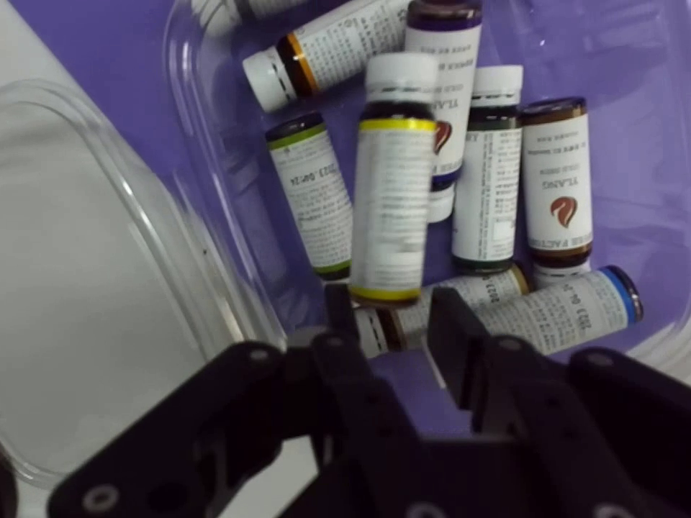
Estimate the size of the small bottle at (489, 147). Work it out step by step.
Physical size ≈ 7.6 cm
Edges: (481, 274), (495, 67)
Size in pixels = sqrt((495 - 481)^2 + (274 - 67)^2) = 207 px
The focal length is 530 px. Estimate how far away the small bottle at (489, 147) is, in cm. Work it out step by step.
Distance = focal length * physical size / size in pixels = 530 * 7.6 / 207 = 19.5 cm
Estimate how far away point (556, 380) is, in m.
0.106
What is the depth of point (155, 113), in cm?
20.7
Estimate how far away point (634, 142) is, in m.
0.218
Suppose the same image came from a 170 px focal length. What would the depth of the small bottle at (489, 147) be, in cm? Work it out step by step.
Distance = focal length * physical size / size in pixels = 170 * 7.6 / 207 = 6.2 cm
